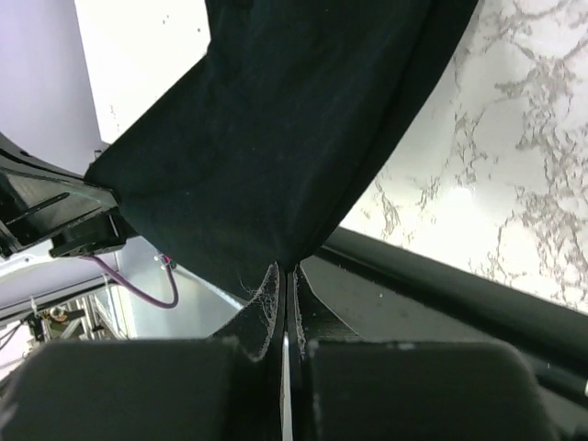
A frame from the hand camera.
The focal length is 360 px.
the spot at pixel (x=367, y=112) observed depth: 213 mm.
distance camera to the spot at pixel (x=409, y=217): 252 mm.
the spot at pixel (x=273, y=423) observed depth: 65 mm.
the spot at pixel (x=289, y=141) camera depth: 261 mm.
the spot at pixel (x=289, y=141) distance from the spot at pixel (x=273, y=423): 217 mm.
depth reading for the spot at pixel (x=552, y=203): 187 mm.
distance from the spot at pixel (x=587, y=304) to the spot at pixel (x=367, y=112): 157 mm.
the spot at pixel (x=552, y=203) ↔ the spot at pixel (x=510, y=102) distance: 58 mm.
